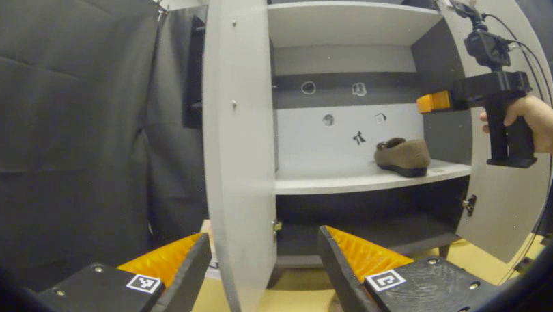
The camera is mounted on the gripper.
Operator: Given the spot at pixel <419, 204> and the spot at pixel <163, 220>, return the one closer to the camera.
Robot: spot at pixel <419, 204>
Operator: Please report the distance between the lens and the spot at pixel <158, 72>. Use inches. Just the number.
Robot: 39.0
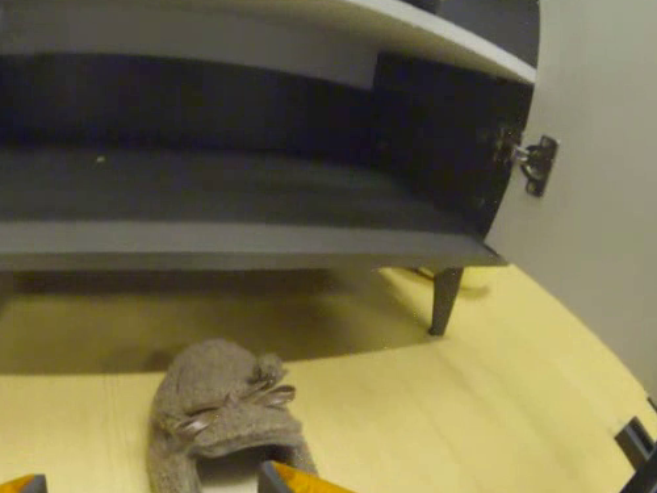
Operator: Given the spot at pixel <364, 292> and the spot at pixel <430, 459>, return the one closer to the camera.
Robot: spot at pixel <430, 459>
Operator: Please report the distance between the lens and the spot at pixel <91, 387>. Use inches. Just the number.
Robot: 8.4
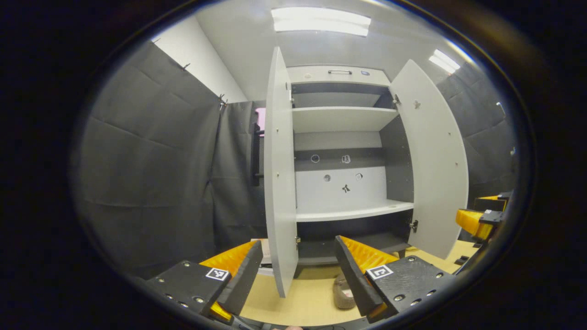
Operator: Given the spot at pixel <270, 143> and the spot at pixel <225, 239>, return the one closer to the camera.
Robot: spot at pixel <270, 143>
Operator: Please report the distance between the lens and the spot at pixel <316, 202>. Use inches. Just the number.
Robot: 29.7
